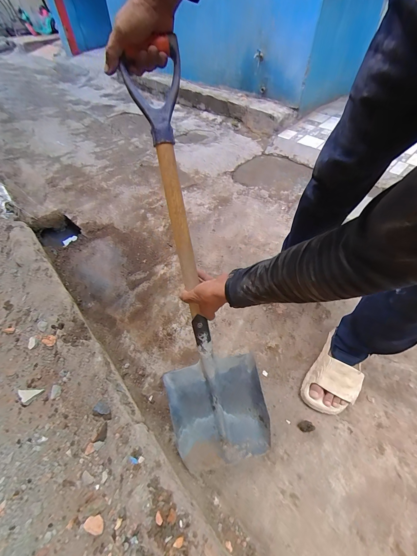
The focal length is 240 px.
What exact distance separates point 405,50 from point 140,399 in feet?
3.020

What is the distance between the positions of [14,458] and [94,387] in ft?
0.644

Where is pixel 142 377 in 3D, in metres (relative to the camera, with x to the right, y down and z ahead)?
(-0.199, 0.300, 0.732)

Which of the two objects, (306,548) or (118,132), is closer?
(306,548)

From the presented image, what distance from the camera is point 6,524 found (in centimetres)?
44.7

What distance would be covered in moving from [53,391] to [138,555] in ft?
1.258

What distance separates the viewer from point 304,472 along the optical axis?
1.919 ft

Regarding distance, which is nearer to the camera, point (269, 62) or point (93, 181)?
point (93, 181)

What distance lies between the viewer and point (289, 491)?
0.564m

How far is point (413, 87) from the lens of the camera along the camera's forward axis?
388 millimetres

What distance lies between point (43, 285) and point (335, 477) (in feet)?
3.201

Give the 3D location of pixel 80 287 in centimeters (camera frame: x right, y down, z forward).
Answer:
(-50.9, 3.6, 96.0)

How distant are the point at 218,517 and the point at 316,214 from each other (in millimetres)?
746

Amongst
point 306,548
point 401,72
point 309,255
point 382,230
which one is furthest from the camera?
point 306,548

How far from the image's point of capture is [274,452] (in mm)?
614

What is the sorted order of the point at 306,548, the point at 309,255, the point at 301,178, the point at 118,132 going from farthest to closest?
the point at 118,132
the point at 301,178
the point at 306,548
the point at 309,255

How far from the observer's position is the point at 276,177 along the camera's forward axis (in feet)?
4.779

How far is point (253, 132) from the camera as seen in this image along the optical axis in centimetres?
177.0

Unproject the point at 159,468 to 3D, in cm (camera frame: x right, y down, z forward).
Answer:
(-10.0, 39.3, 49.9)

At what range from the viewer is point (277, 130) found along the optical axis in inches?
66.49

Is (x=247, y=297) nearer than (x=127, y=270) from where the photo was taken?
Yes

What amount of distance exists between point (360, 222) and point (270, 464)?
24.68 inches

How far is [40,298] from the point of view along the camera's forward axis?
29.91 inches
